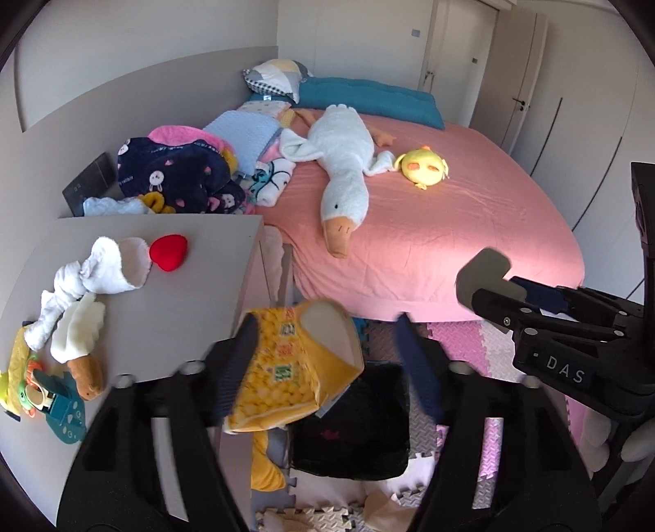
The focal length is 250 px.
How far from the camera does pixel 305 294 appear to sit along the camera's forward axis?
85.5 cm

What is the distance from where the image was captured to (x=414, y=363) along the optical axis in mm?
85

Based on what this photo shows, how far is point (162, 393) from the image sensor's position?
5.8 cm

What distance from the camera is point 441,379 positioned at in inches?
2.67

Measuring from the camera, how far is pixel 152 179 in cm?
42.4

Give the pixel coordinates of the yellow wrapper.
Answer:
(287, 368)

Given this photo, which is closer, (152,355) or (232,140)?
(152,355)

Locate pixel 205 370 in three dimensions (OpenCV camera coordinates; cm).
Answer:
(-4.0, 3.5, 6.8)

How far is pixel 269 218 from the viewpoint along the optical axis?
0.713m

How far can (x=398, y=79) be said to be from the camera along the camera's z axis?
218.2 centimetres

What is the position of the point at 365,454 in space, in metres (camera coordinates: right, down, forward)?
(0.117, 0.614, 0.618)

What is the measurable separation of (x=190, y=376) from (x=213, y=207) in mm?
493

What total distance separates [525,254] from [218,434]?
1.073m

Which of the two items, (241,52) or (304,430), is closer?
(304,430)

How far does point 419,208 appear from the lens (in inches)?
32.78

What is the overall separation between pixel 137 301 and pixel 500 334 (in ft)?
4.439

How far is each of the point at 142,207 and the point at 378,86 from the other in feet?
5.980

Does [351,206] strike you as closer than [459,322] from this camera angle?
Yes
